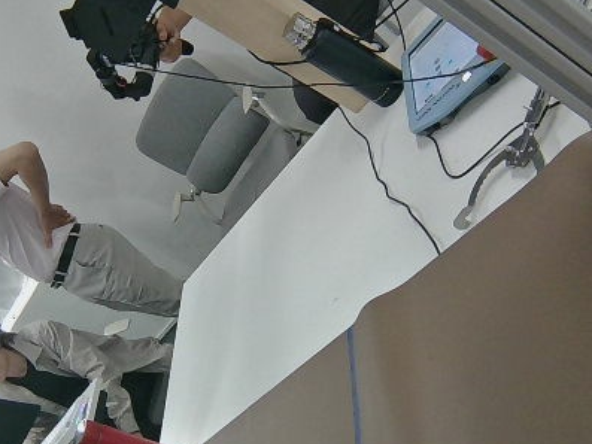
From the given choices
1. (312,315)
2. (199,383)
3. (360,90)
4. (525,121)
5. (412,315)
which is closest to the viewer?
(412,315)

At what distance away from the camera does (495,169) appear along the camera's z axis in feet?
3.02

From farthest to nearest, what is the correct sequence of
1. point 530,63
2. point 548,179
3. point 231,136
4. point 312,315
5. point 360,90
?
point 231,136, point 360,90, point 312,315, point 548,179, point 530,63

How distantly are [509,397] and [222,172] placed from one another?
87.07 inches

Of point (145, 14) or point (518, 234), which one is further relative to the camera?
point (145, 14)

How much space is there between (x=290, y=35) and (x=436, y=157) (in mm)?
338

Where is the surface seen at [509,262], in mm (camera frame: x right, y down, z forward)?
(201, 39, 666)

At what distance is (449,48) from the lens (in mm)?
1103

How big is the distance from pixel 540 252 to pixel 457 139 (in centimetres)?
41.4

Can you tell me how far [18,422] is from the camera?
197.6cm

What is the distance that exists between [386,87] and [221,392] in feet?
2.14

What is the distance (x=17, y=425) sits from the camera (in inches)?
77.78

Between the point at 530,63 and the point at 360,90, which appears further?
the point at 360,90

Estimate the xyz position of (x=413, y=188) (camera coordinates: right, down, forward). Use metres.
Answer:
(0.178, -0.050, 1.069)

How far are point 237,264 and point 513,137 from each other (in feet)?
2.56

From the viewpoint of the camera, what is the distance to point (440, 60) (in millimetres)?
1110

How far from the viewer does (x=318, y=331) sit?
1.12 metres

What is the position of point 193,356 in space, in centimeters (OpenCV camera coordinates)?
(-23.3, 30.5, 153.4)

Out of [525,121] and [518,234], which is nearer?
[518,234]

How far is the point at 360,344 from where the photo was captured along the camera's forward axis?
2.658 feet

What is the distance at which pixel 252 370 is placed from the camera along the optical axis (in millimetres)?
1262

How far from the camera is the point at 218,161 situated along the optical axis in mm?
2699

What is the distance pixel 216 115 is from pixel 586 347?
7.508 ft
